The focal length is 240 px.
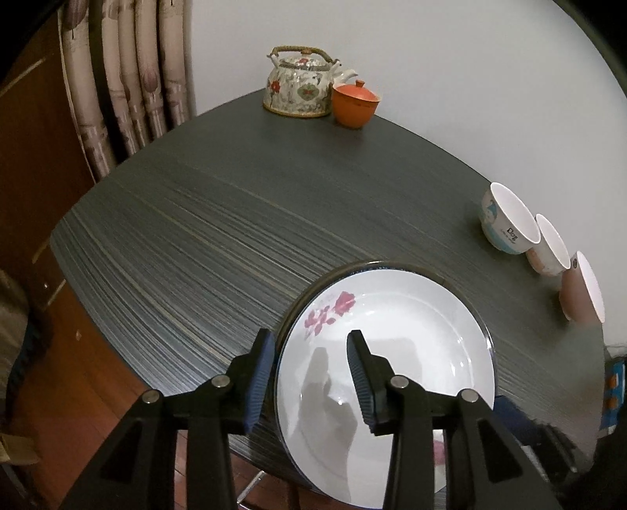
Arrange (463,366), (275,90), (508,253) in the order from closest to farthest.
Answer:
(463,366), (508,253), (275,90)

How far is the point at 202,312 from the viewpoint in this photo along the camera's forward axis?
17.2 centimetres

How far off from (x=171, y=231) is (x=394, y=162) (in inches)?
12.65

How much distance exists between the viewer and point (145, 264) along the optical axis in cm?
18.3

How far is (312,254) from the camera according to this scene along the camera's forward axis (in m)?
0.22

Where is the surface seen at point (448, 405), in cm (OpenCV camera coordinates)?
(4.8, 4.7, 6.4)

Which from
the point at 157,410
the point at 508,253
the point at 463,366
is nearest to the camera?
the point at 157,410

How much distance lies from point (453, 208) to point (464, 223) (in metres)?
0.03

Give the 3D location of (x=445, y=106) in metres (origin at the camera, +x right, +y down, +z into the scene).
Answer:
(0.266, -0.324, 0.337)

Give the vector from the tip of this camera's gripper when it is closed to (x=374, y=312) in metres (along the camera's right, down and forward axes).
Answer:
(0.047, -0.004, 0.041)

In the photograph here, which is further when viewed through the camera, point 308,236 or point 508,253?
point 508,253

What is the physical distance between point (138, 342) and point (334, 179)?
270mm

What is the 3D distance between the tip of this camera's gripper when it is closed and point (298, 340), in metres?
0.01

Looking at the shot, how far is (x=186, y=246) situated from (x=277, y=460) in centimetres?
19.1

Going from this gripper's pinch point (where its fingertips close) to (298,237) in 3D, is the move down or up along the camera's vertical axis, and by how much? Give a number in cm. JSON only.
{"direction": "up", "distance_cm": 6.5}

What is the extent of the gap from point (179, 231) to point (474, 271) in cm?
33.0

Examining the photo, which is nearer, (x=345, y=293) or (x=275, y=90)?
(x=345, y=293)

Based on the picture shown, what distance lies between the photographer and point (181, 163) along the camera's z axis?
259mm

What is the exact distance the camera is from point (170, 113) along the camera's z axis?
0.58m

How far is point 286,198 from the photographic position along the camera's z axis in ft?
0.81

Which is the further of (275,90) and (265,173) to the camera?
(275,90)

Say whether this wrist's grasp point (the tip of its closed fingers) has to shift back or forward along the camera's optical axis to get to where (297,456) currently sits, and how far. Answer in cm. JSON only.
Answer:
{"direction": "back", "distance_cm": 3.1}

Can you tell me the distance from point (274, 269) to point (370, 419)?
0.15 metres

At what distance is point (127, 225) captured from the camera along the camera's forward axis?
19.9cm

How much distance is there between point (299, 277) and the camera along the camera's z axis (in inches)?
7.95

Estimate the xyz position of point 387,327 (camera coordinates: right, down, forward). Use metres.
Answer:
(0.058, 0.043, 0.171)

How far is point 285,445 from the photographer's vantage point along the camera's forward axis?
0.10 meters
